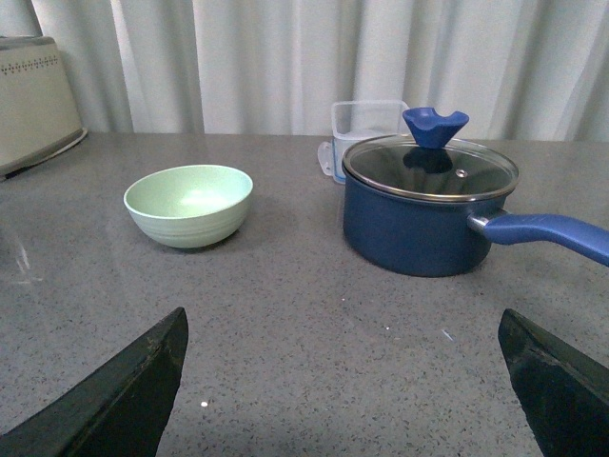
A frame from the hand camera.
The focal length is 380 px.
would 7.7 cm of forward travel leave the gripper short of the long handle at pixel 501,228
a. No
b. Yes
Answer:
b
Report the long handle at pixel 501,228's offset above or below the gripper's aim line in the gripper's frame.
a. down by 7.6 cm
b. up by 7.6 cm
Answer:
a
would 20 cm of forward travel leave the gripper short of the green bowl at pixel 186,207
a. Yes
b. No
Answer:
a
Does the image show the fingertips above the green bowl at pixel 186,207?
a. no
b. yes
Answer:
a
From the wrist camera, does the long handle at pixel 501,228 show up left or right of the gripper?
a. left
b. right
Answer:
b
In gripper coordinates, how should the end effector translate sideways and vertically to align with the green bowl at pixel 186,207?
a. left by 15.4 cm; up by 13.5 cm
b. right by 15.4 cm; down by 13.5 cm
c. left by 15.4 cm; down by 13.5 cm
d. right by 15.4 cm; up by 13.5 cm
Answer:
c
